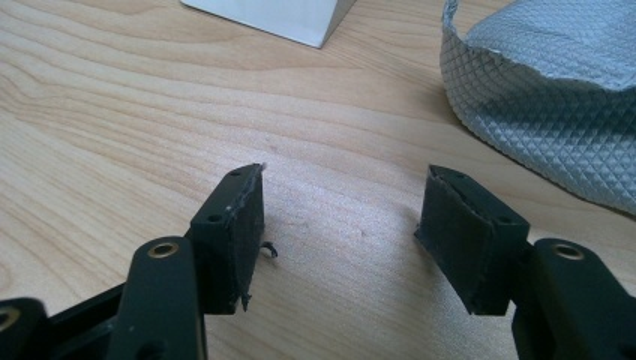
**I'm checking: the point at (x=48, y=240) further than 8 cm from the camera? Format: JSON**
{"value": true}

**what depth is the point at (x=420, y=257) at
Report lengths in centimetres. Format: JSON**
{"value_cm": 10.4}

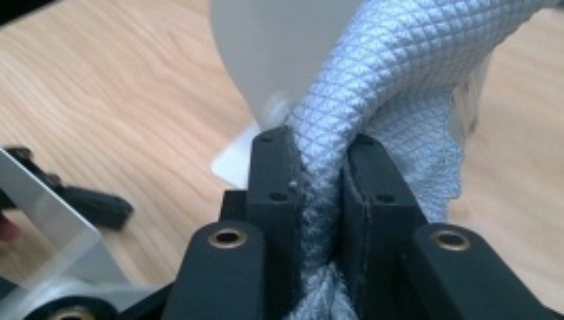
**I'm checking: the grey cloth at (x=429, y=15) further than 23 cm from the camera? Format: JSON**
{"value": false}

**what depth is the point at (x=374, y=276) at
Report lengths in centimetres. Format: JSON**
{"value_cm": 8.1}

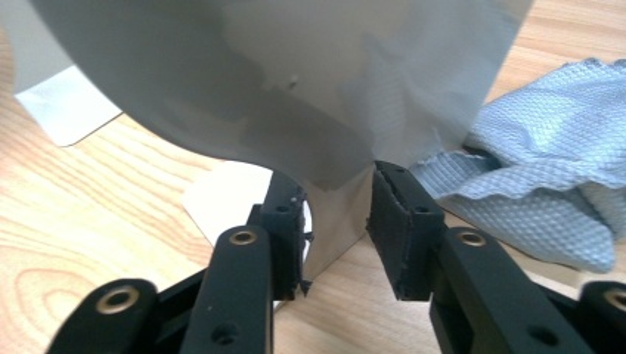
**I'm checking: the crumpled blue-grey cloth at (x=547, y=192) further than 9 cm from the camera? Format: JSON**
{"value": true}

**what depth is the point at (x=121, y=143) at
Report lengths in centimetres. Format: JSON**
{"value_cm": 20.6}

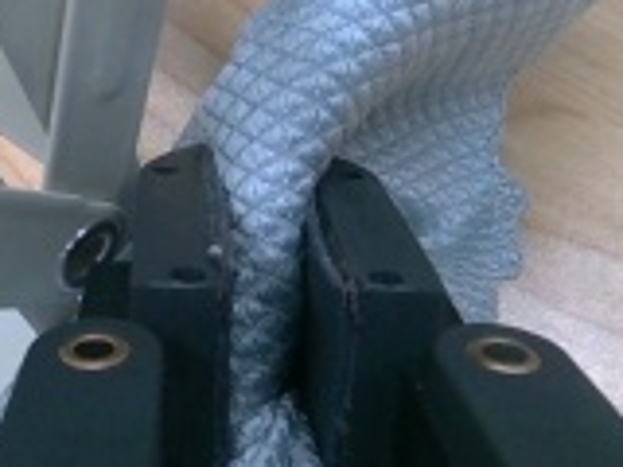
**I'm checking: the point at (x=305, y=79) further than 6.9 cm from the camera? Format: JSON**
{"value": true}

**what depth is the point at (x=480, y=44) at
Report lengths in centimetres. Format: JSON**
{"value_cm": 10.7}

